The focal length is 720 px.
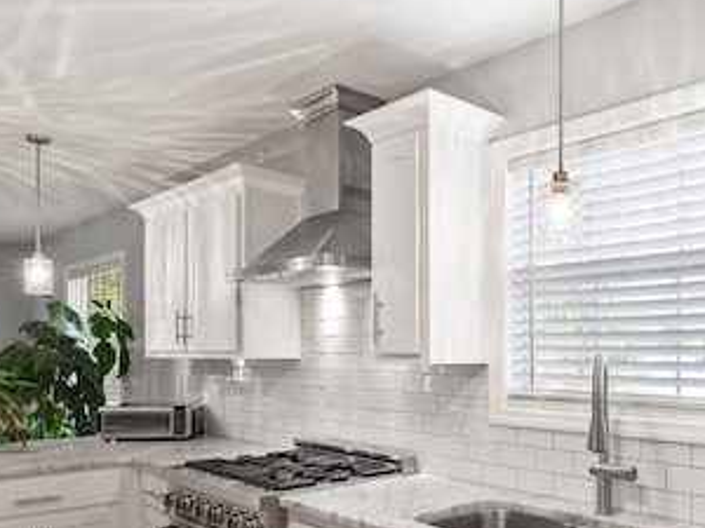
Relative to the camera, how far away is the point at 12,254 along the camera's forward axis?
7568mm

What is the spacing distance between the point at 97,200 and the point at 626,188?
4261 mm

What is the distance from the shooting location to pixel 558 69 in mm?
2578

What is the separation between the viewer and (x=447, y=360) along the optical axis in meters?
2.61

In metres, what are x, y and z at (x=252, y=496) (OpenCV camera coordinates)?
(-0.35, 0.83, 2.50)

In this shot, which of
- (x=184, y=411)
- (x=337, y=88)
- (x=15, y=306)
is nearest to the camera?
(x=337, y=88)

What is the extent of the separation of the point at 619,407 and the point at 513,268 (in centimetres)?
68

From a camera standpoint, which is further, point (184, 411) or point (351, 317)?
point (184, 411)

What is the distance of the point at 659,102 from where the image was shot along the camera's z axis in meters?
2.26

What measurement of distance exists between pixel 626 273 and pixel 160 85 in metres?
2.14

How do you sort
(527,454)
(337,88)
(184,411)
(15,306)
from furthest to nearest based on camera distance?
(15,306)
(184,411)
(337,88)
(527,454)

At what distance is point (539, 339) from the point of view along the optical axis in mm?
2575

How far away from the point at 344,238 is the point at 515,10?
1063 mm

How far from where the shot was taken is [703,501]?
1999 mm

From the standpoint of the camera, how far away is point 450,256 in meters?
2.66

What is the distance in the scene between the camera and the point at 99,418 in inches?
179

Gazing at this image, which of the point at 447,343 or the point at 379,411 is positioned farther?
the point at 379,411

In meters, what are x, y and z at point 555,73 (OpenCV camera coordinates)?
(0.74, -0.67, 2.61)

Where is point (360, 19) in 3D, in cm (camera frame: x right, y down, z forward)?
(4, -83, 262)

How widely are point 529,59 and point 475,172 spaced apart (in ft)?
1.47

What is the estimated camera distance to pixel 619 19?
2425 mm

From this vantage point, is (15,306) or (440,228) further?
(15,306)

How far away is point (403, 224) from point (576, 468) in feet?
3.58
